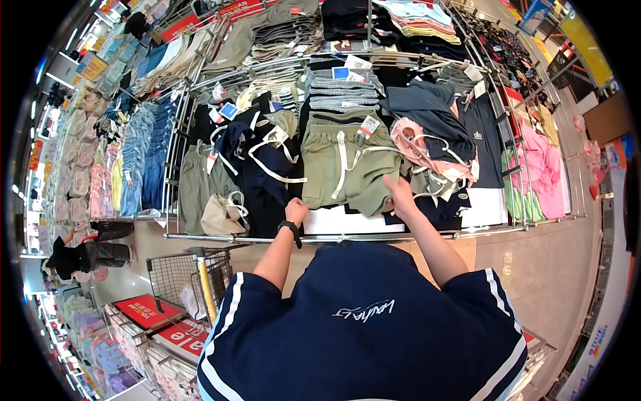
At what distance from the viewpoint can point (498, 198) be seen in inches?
26.21

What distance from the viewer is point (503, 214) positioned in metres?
0.67

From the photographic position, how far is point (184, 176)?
731mm

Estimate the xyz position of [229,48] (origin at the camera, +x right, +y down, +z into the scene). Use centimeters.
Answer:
(-56.6, -89.6, 81.8)

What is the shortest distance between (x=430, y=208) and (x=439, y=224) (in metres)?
0.08

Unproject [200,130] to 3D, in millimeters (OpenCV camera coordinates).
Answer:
(-597, -344, 780)

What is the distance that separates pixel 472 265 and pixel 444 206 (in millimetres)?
1134

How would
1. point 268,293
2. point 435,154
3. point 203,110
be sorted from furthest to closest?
point 203,110
point 435,154
point 268,293

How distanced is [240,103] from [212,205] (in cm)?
47.4

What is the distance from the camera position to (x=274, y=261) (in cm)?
46.5

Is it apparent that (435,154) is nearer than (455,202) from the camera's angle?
Yes

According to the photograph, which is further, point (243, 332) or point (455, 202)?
point (455, 202)

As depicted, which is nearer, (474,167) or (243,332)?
(243,332)

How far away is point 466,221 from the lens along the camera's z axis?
2.226ft

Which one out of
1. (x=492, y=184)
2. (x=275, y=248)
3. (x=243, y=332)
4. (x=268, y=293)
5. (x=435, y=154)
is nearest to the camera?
(x=243, y=332)

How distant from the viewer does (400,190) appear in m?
0.50

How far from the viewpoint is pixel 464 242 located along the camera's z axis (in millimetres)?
1367

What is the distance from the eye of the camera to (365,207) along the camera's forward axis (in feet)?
2.10

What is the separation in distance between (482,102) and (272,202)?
101.6 cm

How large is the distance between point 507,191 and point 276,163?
3.241ft

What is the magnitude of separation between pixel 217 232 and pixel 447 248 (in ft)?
2.56

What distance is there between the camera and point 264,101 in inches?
28.61

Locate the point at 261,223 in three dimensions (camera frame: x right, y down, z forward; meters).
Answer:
(-0.235, 0.067, 0.697)
